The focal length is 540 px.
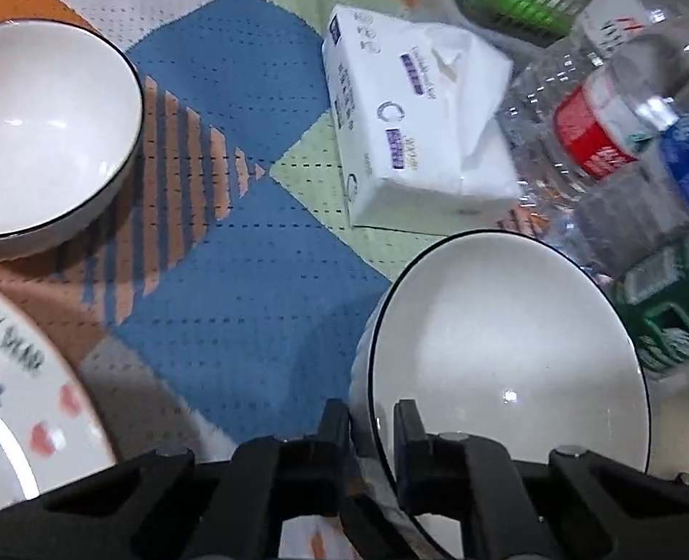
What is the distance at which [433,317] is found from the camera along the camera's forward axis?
0.637 feet

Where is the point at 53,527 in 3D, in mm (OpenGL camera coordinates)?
(-42, -35, -64)

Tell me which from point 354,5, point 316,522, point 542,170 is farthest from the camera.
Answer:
point 354,5

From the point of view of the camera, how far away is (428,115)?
275mm

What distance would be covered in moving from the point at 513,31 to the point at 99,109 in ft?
0.97

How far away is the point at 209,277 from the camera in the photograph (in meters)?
0.25

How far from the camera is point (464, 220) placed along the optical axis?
1.002 ft

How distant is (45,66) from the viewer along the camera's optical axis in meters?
0.21

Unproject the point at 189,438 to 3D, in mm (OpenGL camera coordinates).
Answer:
(-67, -67, -217)

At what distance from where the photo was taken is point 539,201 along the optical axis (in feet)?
1.16

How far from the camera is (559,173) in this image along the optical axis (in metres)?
0.33

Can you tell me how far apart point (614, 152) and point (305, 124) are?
19.0cm

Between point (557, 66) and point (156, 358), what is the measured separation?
1.053 ft

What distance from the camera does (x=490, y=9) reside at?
342mm

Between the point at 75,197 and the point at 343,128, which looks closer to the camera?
the point at 75,197

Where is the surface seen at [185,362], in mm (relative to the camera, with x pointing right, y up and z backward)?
(-71, -36, -230)

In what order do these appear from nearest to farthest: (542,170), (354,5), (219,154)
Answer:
(219,154) → (542,170) → (354,5)

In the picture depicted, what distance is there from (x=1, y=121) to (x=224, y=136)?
124mm

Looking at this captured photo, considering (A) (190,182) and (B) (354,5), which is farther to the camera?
(B) (354,5)

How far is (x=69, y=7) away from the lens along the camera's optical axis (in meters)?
0.29

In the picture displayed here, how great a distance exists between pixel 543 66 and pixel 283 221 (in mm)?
229

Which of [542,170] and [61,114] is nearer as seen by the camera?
[61,114]

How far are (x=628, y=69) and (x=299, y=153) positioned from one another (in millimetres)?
202
